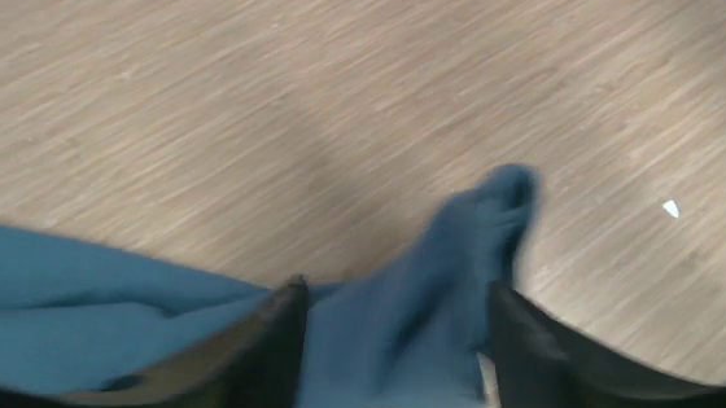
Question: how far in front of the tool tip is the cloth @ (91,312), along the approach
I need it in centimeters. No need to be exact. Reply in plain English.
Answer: Ignoring sideways offset, the cloth @ (91,312) is ahead of the fingertips along the gripper's pointing direction by 7 centimeters.

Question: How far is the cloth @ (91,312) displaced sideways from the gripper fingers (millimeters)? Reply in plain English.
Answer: The sideways correction needed to align the end effector with the cloth @ (91,312) is 177 millimeters to the left.

